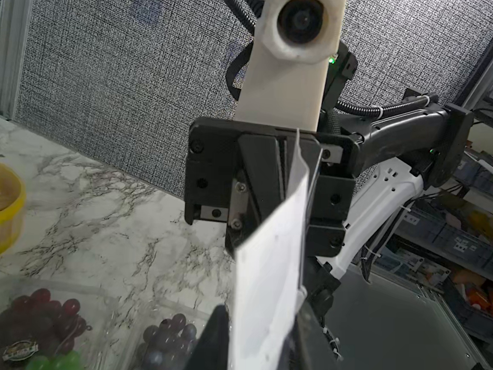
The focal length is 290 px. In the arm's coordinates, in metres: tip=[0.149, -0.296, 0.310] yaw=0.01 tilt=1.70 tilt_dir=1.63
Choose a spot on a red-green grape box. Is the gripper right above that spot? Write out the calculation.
Red-green grape box: at (27, 350)
Spot straight below the gripper: below the image
Gap right in the image ≈ -0.123 m
Gap up in the image ≈ 0.115 m
Image right, in the arm's axes = (cos(yaw), sin(yaw)) = (cos(0.01), sin(0.01)) = (1.000, 0.010)
Image up, in the arm's axes = (-sin(yaw), cos(yaw)) = (-0.010, 1.000)
Move = gap right × image right + gap up × image up = -0.123 × (1.000, 0.010) + 0.115 × (-0.010, 1.000) = (-0.124, 0.114) m
New position = tip + move = (0.149, -0.296) + (-0.124, 0.114) = (0.025, -0.182) m
Distance to move = √((-0.124)² + 0.114²) = 0.168 m
Lined up (within 0.02 m)? 0.168 ≥ 0.02, so no
